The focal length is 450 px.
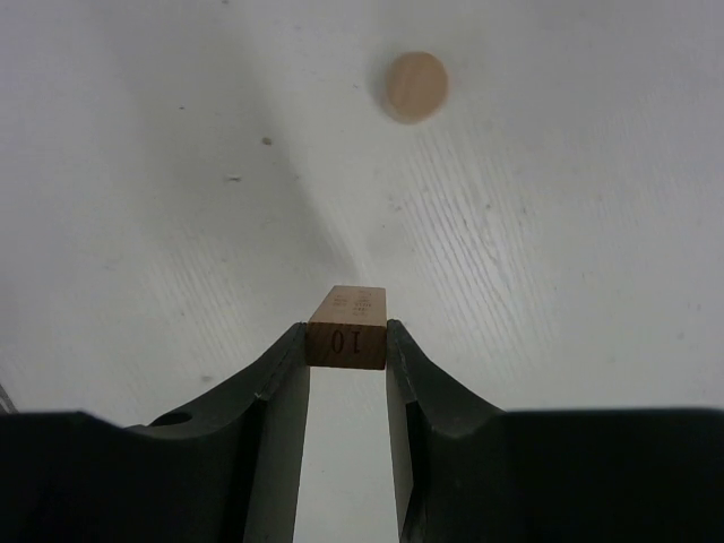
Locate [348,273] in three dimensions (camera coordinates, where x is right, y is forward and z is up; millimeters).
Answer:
(-9, 256, 1)

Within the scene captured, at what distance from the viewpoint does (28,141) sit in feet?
0.776

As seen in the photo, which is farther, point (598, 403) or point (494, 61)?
point (598, 403)

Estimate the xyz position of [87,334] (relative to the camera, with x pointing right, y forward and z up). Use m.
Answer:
(-0.163, 0.261, -0.035)

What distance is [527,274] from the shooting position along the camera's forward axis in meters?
0.259

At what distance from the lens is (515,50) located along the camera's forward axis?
0.760ft

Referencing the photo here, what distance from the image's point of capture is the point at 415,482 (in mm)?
57

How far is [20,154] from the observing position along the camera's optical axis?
23.8 centimetres

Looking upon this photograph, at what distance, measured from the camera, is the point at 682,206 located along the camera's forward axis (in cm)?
25.2

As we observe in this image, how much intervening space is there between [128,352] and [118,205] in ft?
0.285

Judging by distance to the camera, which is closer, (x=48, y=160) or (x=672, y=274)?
(x=48, y=160)

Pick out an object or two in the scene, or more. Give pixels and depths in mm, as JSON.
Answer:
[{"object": "pale wood block", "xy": [347, 326], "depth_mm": 133}, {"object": "pale wood cylinder", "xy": [417, 86], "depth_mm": 208}]

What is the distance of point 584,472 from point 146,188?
0.847ft

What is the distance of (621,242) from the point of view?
256mm

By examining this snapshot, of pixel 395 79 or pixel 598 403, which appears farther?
pixel 598 403

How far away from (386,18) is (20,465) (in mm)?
246

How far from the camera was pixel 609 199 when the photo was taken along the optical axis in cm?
25.0

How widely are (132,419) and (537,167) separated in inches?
11.11
